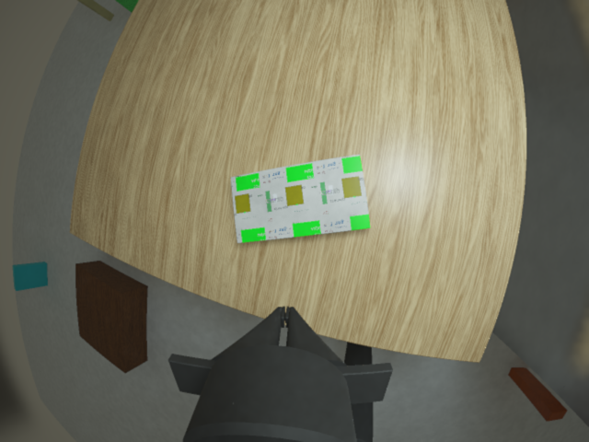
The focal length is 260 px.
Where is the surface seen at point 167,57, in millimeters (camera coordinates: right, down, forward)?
(-296, -382, 483)

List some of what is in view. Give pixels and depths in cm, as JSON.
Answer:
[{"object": "box", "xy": [301, 200], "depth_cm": 38.0}]

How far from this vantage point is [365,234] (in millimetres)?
380

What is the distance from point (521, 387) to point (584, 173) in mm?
1216

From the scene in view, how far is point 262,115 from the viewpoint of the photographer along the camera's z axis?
1.380 feet

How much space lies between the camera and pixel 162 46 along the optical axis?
49.0 cm

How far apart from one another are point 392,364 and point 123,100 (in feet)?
4.868

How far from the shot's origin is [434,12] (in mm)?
338

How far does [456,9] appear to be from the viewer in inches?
12.82

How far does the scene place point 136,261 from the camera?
49.4cm

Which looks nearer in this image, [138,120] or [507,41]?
[507,41]

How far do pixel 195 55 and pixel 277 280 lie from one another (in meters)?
0.490

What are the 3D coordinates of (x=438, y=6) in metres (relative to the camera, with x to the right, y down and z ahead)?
(0.279, -0.415, 0.335)

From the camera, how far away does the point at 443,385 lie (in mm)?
1031

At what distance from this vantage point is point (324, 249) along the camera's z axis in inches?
15.55

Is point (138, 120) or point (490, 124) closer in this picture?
point (490, 124)

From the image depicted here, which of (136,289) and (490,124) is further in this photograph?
(136,289)

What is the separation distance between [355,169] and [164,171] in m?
0.364
